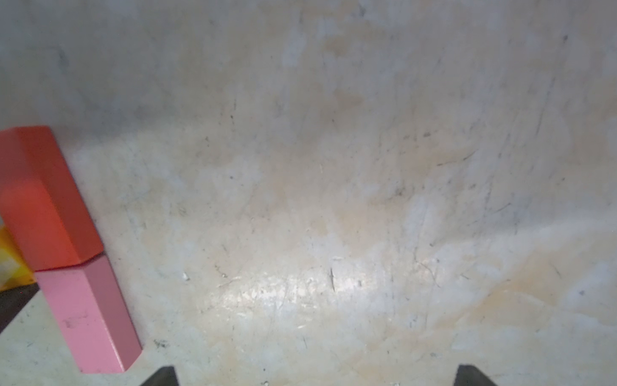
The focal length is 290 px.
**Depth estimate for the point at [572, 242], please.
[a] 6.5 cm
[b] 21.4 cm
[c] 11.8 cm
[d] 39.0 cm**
c

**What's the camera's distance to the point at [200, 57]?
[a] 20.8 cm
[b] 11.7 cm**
b

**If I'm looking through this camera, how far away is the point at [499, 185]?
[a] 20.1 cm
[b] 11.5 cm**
b

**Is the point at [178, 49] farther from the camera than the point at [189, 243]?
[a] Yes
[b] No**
b

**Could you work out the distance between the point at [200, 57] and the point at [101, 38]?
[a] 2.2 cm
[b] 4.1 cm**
b

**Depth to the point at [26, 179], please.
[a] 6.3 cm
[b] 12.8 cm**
b

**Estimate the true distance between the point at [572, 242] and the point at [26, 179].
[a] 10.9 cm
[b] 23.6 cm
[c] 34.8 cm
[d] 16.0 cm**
b

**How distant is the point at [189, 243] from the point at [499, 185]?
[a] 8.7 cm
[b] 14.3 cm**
b

